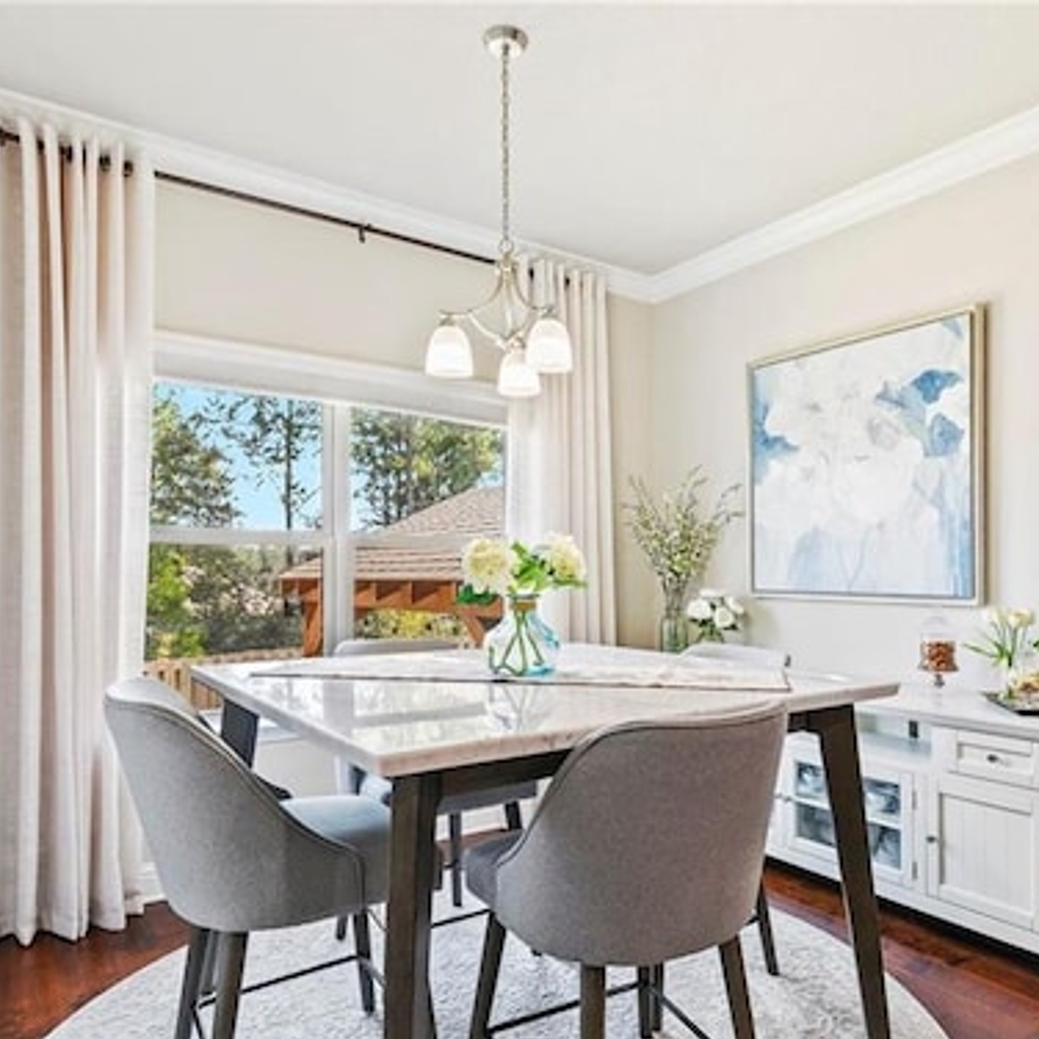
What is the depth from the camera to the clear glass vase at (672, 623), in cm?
411.3
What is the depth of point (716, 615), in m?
3.945
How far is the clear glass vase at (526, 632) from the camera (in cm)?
225.4
